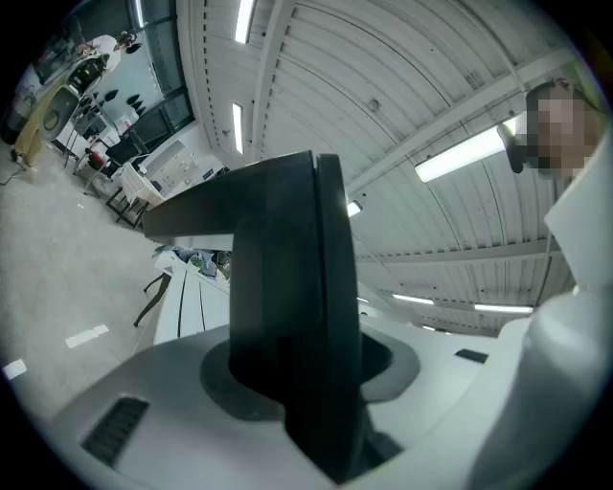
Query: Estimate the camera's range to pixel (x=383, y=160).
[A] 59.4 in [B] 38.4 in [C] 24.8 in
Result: A
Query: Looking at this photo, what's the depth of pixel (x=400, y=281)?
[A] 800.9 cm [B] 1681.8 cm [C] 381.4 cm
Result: C
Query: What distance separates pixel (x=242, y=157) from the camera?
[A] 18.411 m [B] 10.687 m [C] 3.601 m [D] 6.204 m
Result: C
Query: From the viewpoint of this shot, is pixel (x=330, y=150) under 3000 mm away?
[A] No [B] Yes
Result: B
